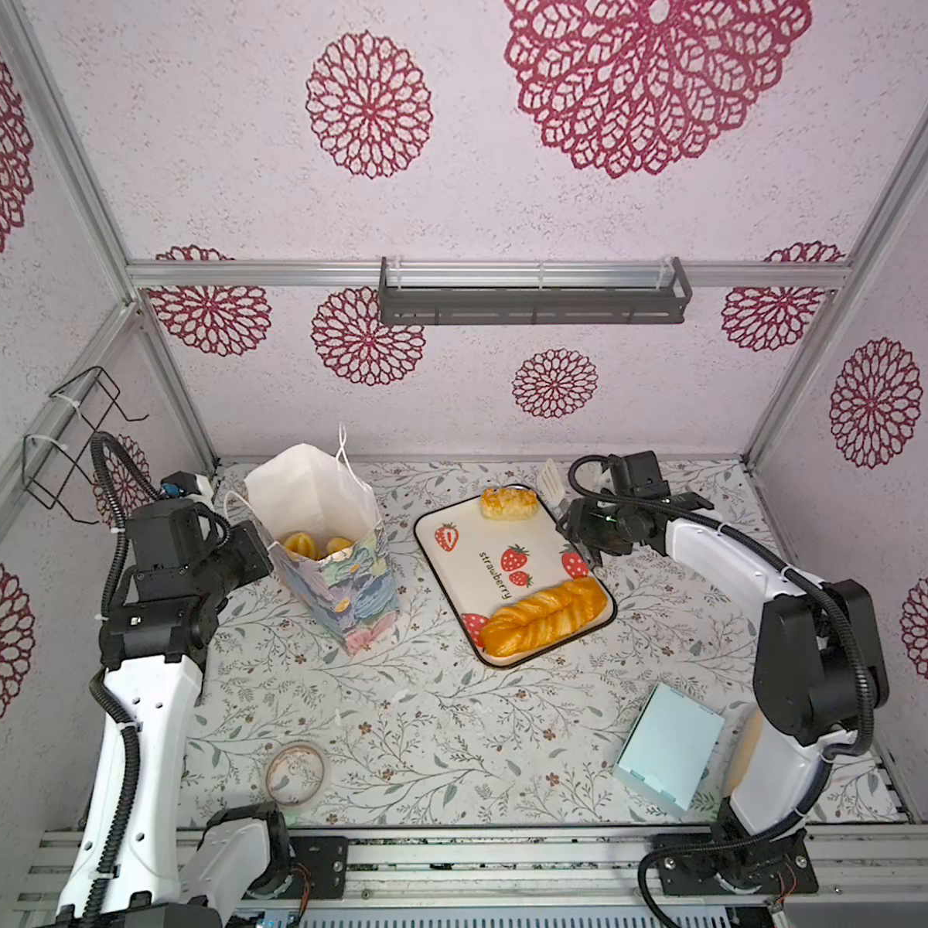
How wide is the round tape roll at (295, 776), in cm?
8.8
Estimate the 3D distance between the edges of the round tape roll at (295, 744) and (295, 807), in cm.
8.4
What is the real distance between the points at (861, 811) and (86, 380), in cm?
125.6
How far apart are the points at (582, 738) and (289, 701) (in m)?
0.46
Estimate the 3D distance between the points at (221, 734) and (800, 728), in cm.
77.2
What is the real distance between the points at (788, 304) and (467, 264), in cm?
57.5
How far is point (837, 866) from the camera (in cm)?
77.0
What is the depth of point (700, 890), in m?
0.74
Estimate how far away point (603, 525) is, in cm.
83.6
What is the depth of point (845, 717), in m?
0.51
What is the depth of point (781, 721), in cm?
52.9
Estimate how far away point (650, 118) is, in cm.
79.3
